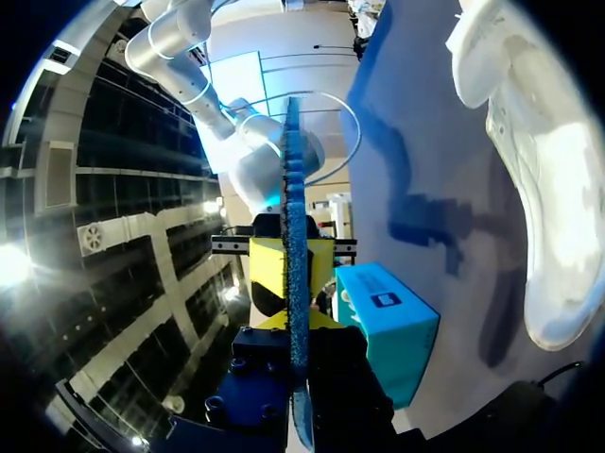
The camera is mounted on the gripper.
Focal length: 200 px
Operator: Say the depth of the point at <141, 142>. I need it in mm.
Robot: Roughly 3214 mm from the viewpoint.
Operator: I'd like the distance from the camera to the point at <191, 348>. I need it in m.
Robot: Maybe 4.157 m.
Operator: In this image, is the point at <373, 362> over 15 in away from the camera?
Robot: no
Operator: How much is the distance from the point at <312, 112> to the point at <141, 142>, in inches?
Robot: Straight line: 164.5 in.
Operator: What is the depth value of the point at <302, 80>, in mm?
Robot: I'd say 1469 mm.
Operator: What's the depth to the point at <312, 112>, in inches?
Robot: The camera is 72.4 in from the point at <312, 112>.
